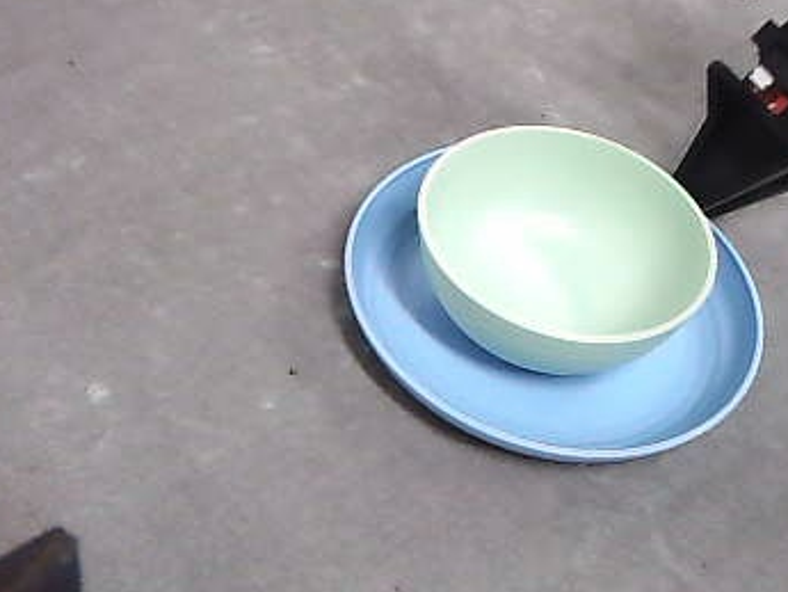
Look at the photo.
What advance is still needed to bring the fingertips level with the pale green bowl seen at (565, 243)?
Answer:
403mm ahead.
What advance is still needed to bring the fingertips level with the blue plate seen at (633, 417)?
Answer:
309mm ahead.
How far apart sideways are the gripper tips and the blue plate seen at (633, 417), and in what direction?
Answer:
Roughly 73mm to the right for the blue plate seen at (633, 417).
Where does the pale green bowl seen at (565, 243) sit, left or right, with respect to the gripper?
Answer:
That's right.
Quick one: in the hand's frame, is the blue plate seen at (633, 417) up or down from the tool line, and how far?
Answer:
The TCP, moving up or down in the end effector's frame to center on the blue plate seen at (633, 417), needs to go 138mm down.
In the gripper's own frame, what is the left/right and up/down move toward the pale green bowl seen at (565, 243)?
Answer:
The in-plane displacement from the gripper axis to the pale green bowl seen at (565, 243) amounts to 49mm to the right and 86mm down.
